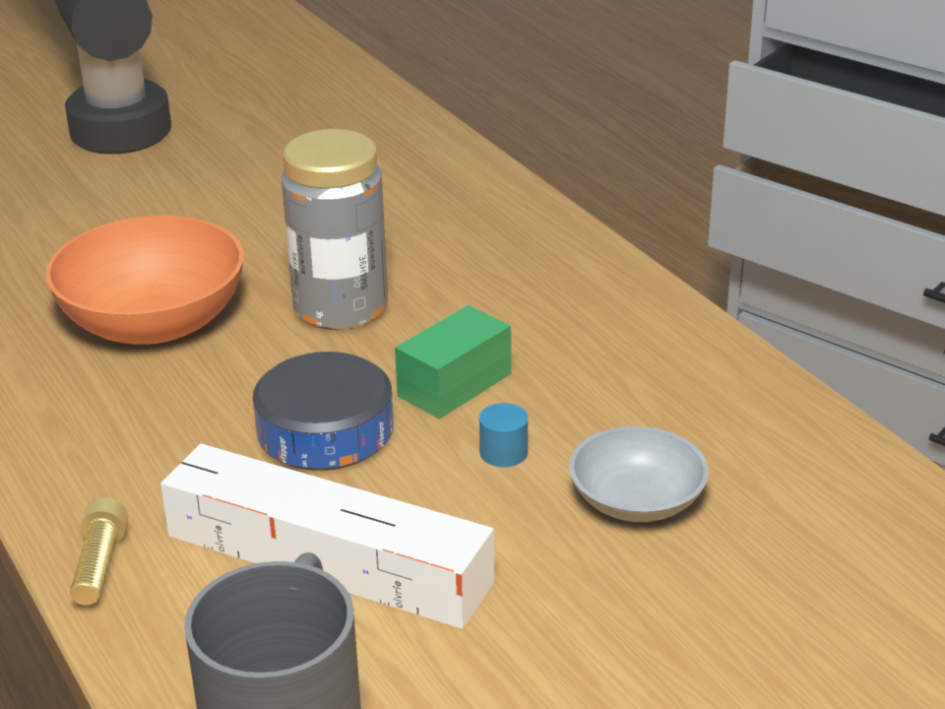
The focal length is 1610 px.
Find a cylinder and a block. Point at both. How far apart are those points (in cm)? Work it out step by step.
Cylinder: pixel (503, 434), depth ≈ 95.4 cm
Block: pixel (453, 360), depth ≈ 99.6 cm
Offset in the image plane ≈ 5.3 cm
Depth offset = 99.6 − 95.4 = 4.2 cm
Total distance = √(offset in the image plane² + depth offset²) = √(5.3² + 4.2²) = 6.8 cm
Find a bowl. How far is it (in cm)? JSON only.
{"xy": [146, 277], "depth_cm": 114.2}
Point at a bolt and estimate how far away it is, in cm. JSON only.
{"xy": [96, 547], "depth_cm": 88.2}
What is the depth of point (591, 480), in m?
0.943
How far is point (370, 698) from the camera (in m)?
0.811
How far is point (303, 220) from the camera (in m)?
1.050
